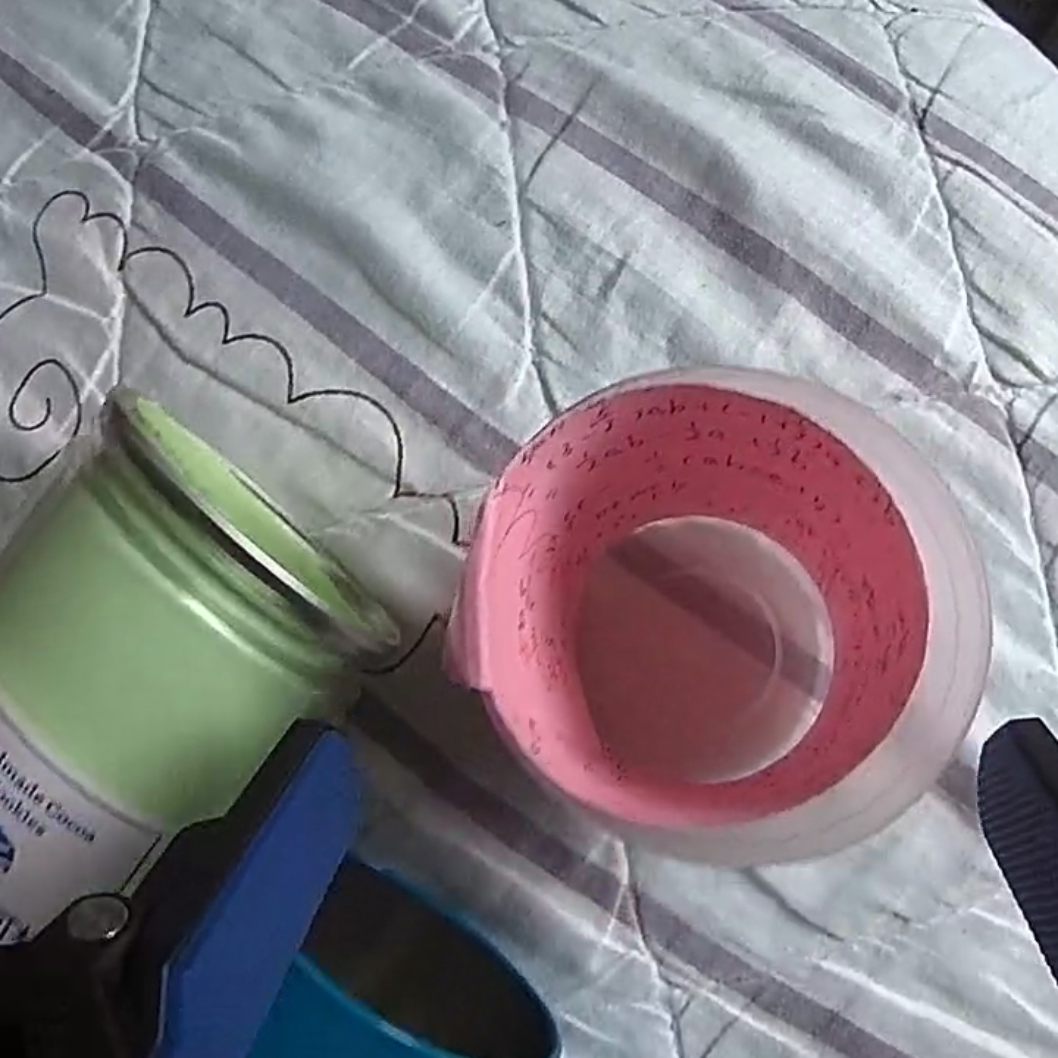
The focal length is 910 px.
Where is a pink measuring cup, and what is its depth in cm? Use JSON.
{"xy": [726, 609], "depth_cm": 18.0}
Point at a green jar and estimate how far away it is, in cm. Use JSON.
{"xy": [155, 622], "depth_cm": 11.4}
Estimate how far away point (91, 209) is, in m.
0.187
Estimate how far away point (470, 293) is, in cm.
18.8
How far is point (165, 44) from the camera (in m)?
0.198
